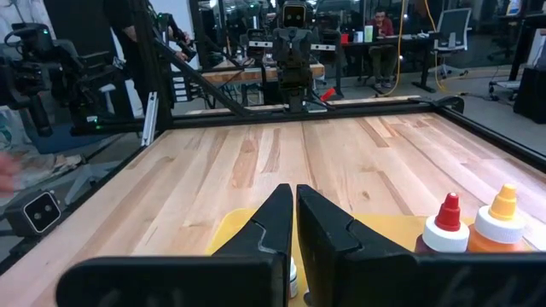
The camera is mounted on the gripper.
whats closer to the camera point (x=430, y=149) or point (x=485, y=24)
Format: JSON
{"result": "point (x=430, y=149)"}
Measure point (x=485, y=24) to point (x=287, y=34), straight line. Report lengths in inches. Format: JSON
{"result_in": 214.6}
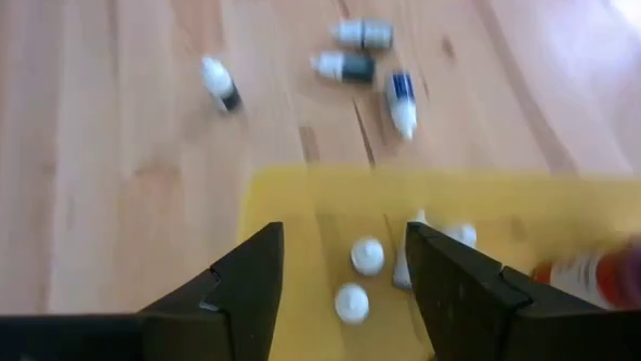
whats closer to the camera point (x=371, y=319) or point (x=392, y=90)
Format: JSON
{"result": "point (x=371, y=319)"}
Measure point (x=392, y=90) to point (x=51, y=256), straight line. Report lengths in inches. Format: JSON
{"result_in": 10.1}
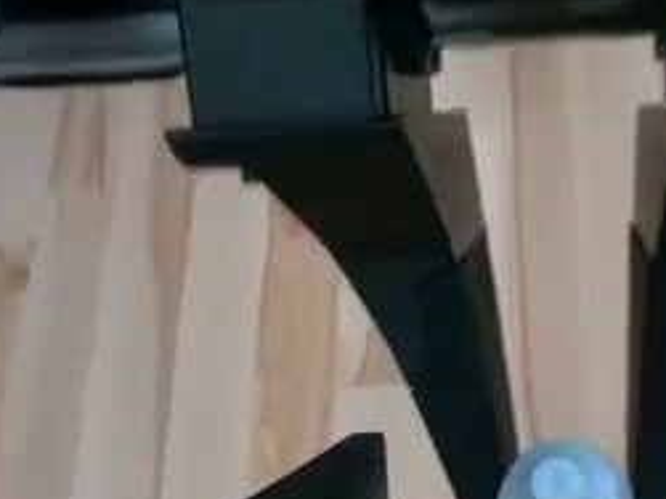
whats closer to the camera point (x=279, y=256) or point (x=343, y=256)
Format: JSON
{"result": "point (x=343, y=256)"}
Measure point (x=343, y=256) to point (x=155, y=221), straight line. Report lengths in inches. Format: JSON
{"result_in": 16.7}
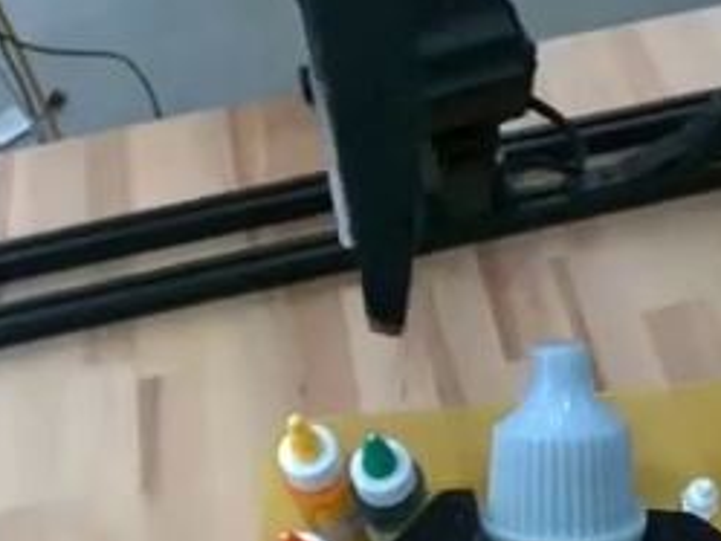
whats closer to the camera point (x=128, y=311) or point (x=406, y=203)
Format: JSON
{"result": "point (x=406, y=203)"}
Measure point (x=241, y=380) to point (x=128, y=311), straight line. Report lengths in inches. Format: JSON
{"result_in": 3.7}
